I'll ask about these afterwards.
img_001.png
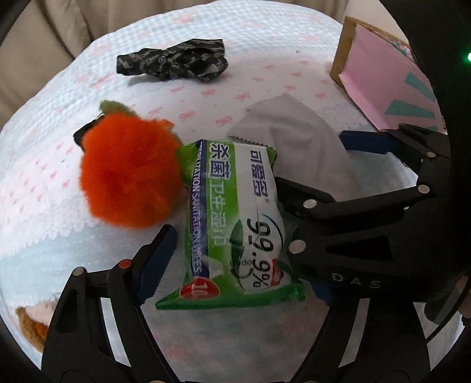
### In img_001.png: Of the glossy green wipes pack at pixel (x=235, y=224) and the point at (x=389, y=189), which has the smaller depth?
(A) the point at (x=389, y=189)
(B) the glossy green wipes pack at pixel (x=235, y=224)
(B)

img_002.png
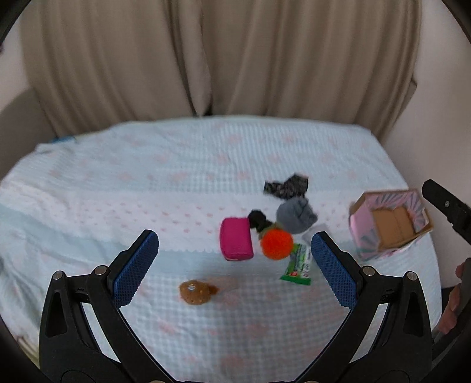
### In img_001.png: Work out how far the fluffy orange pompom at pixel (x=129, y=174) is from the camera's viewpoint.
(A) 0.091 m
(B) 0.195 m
(A)

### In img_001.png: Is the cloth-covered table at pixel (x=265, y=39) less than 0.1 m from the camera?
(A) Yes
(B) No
(B)

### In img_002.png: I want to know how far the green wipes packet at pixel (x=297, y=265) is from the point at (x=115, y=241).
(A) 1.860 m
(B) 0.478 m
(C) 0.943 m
(B)

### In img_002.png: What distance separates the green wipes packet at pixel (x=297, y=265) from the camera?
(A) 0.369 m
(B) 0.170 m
(A)

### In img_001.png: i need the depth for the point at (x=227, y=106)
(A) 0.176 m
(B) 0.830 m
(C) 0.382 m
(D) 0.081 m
(A)

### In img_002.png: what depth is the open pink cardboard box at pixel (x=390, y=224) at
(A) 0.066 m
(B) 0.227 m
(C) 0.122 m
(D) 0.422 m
(D)

